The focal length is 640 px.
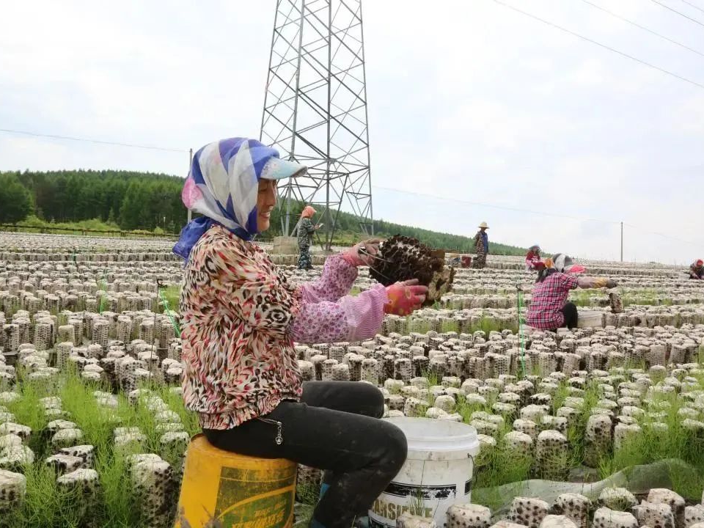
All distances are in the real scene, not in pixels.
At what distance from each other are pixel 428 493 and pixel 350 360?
229 centimetres

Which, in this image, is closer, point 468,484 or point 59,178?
point 468,484

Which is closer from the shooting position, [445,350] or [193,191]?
[193,191]

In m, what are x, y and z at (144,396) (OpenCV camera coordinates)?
(-1.10, 0.70, 3.41)

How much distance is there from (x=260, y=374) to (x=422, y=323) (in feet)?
16.7

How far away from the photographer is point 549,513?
7.54ft

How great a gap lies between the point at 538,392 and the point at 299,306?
2.65 metres

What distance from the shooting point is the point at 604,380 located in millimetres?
4359

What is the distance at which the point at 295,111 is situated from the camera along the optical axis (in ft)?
65.5

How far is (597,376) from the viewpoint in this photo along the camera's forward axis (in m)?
4.46

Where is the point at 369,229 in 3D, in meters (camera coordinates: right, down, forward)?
(0.64, -1.21, 22.88)

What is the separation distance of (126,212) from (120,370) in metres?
63.4

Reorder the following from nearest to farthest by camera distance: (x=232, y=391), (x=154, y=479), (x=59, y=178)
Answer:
1. (x=232, y=391)
2. (x=154, y=479)
3. (x=59, y=178)

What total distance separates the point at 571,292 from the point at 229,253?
1056 cm

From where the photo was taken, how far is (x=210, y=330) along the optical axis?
201 cm

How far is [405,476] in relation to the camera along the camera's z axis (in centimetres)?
220

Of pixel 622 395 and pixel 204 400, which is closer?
pixel 204 400

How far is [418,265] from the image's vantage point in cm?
242

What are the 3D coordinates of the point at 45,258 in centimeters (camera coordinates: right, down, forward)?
(-608, -11, 1273)

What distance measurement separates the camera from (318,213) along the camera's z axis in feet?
77.5

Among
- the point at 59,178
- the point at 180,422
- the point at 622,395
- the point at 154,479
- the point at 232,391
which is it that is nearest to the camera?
the point at 232,391

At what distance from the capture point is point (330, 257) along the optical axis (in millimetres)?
2617

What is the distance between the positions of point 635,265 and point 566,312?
20281 mm
